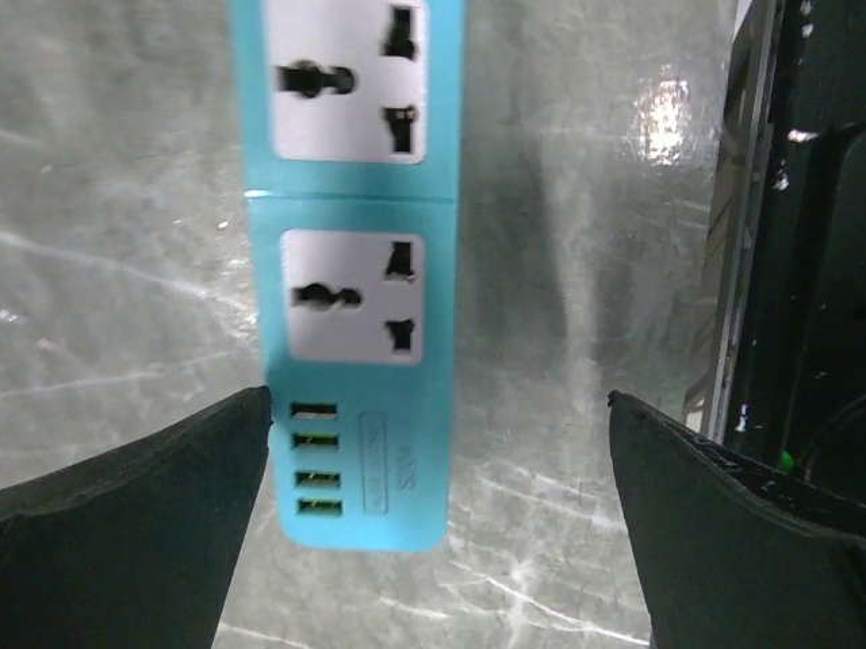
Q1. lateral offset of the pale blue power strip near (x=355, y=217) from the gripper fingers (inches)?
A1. left by 0.7

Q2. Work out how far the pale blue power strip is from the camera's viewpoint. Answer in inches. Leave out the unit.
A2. 5.3

